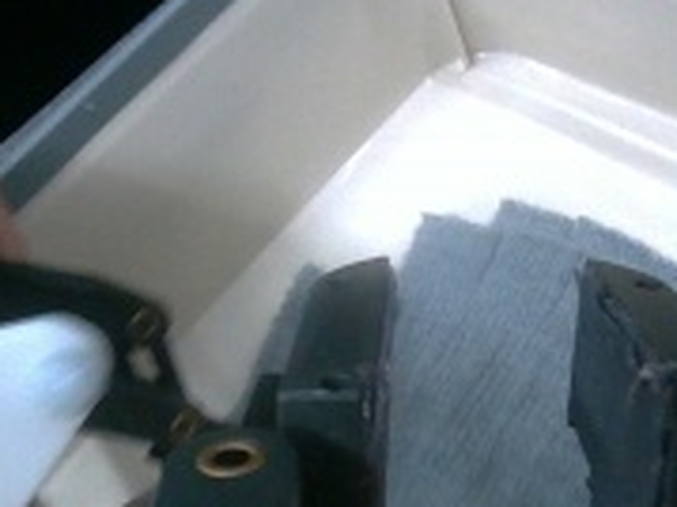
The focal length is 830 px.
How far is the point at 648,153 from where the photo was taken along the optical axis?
0.253 m

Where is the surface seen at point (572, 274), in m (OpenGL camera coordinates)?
(0.065, -0.006, -0.224)

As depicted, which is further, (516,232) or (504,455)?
(516,232)

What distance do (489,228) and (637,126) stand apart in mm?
65

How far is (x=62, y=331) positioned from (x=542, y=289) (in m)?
0.133

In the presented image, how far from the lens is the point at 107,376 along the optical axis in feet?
0.482

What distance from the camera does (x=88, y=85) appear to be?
0.231 m

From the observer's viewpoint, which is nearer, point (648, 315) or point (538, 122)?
point (648, 315)

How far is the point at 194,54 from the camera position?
0.243m

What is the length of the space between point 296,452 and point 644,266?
0.578ft

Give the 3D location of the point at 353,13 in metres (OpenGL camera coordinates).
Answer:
(0.006, 0.078, -0.274)

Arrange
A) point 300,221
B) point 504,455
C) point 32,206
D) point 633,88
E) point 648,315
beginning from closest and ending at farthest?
point 648,315 < point 504,455 < point 32,206 < point 633,88 < point 300,221

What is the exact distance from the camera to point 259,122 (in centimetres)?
26.7

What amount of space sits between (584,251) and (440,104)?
0.308 ft

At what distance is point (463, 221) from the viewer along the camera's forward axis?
244 millimetres

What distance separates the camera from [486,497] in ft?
0.654

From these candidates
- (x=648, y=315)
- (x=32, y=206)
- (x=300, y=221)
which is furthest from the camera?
(x=300, y=221)

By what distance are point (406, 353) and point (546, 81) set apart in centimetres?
11.8

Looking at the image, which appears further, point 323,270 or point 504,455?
point 323,270

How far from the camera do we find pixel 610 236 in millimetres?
233

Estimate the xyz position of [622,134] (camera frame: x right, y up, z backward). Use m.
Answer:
(0.092, 0.038, -0.260)

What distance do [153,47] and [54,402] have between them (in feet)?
0.431

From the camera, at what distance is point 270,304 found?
277mm
